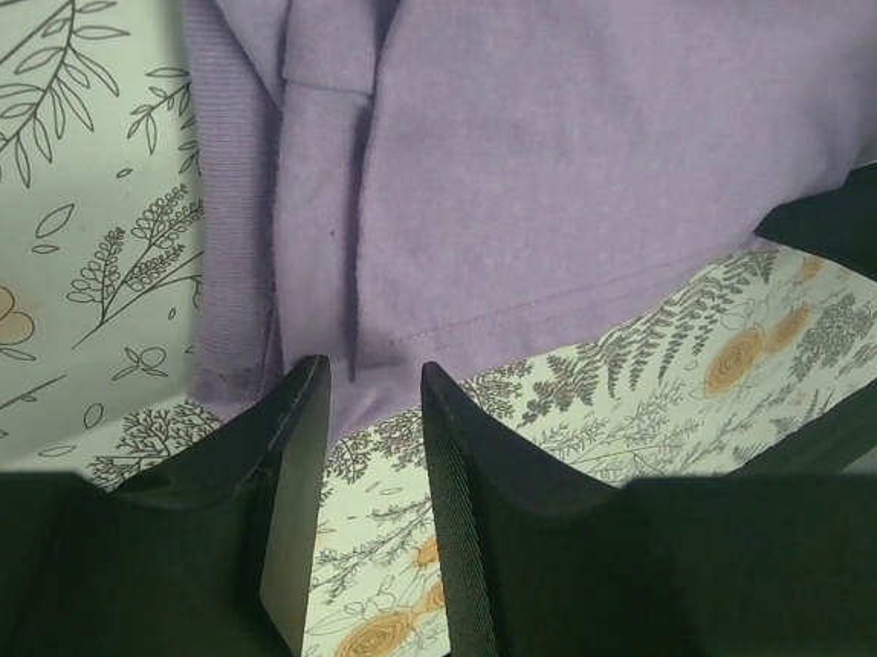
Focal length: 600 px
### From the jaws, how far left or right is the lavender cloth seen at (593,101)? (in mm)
Right 55 mm.

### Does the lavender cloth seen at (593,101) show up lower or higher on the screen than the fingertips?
Higher.

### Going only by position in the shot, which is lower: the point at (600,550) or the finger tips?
The point at (600,550).

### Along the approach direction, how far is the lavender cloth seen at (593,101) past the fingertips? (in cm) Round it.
5 cm.

